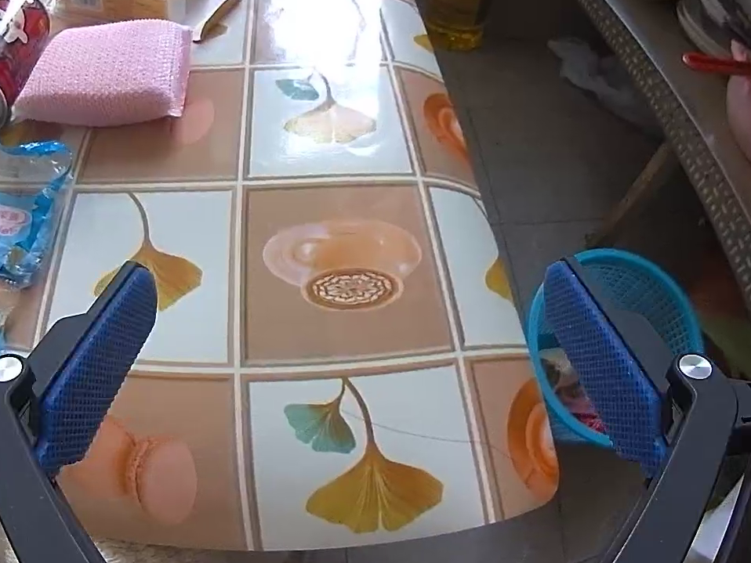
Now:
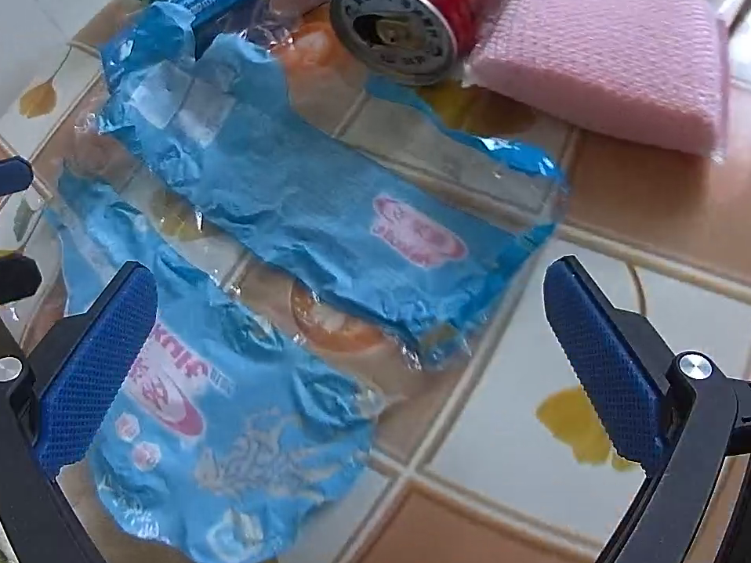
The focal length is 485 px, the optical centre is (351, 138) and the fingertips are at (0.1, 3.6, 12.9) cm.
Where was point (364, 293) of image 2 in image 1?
out of view
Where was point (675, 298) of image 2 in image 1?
[166, 203]
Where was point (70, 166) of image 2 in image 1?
out of view
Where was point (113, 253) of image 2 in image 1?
out of view
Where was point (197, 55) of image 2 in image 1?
out of view
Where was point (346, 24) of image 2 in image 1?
out of view
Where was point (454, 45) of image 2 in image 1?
[3, 97]
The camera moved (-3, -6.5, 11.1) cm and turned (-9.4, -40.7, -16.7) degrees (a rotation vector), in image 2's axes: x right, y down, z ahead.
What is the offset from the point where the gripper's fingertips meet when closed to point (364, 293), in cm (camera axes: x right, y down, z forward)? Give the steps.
Same point in image 1: out of view, so can't triangulate
Depth: about 16.3 cm
Right of the camera: about 0.4 cm
Down from the camera: about 5.4 cm
From the fingertips = (right, down, depth) - fingertips = (0.4, 5.4, 16.3) - (0.1, 3.6, 12.9) = (0.3, 1.8, 3.4) cm
Between the fingers? no
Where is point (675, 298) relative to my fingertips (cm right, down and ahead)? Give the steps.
Same point in image 1: (166, 203)
Lens distortion: too large to triangulate
Depth: about 13.0 cm
Right of the camera: about 10.9 cm
Down from the camera: about 5.4 cm
From the fingertips = (right, down, depth) - fingertips = (10.9, 5.4, 13.0) - (0.1, 3.6, 12.9) = (10.8, 1.8, 0.1) cm
Between the fingers? no
